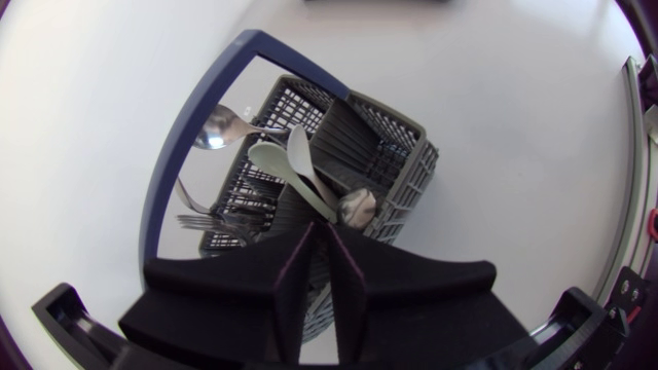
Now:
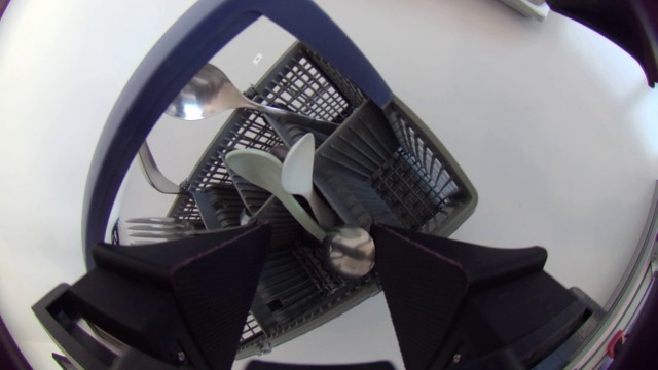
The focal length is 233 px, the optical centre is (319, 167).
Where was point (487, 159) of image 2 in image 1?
[453, 124]
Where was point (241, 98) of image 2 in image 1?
[248, 126]
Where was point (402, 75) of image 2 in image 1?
[367, 87]
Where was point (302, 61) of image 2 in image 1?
[287, 91]
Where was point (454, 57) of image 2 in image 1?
[404, 58]
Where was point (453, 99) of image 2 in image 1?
[412, 90]
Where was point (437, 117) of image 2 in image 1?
[403, 108]
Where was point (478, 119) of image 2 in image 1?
[436, 97]
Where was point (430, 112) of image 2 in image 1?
[396, 106]
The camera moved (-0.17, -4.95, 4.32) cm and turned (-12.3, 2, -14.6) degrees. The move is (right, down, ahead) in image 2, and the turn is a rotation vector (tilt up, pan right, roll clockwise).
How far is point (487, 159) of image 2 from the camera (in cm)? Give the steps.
Same point in image 1: (453, 124)
Lens distortion: too large to triangulate
Estimated depth ≈ 17.6 cm
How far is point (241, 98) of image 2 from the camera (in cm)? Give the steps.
Same point in image 1: (248, 126)
Lens distortion: small
With the camera's turn undone = (248, 126) rotated by (12.3, -2, 14.6) degrees = (254, 52)
Shift in y = 52 − 98 = -46 px
Pixels from centre = 52 − 167 = -115 px
Depth = (focal length × move down − pixels from centre × move ahead) ÷ shift = (233 × (-4.95) − (-115) × 4.32) ÷ (-46) = (-1153.35 − (-496.8)) ÷ (-46) = -656.55 ÷ (-46) = 14.3 cm
